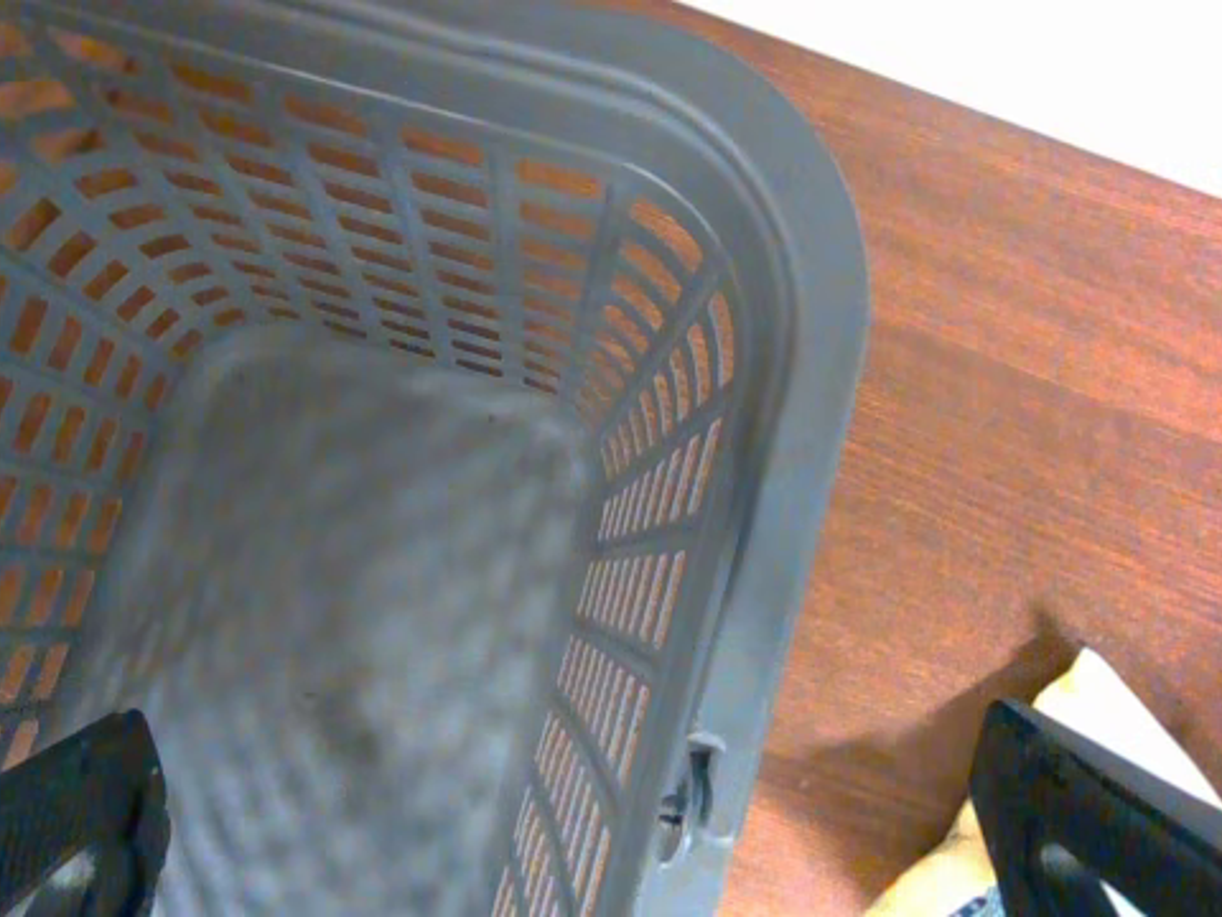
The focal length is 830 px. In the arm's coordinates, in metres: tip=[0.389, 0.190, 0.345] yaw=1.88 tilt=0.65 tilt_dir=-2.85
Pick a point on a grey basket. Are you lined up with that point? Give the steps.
Grey basket: pixel (421, 258)
Where the gripper would land if lowered straight down: (560, 653)
Gap right in the image ≈ -0.054 m
Gap up in the image ≈ 0.149 m
Image right, in the arm's axes = (cos(yaw), sin(yaw)) = (cos(1.88), sin(1.88)) = (-0.304, 0.953)
Image up, in the arm's axes = (-sin(yaw), cos(yaw)) = (-0.953, -0.304)
Move = gap right × image right + gap up × image up = -0.054 × (-0.304, 0.953) + 0.149 × (-0.953, -0.304) = (-0.126, -0.097) m
New position = tip + move = (0.389, 0.190) + (-0.126, -0.097) = (0.263, 0.093) m
Distance to move = √((-0.126)² + (-0.097)²) = 0.159 m
Lined up (within 0.02 m)? 0.159 ≥ 0.02, so no
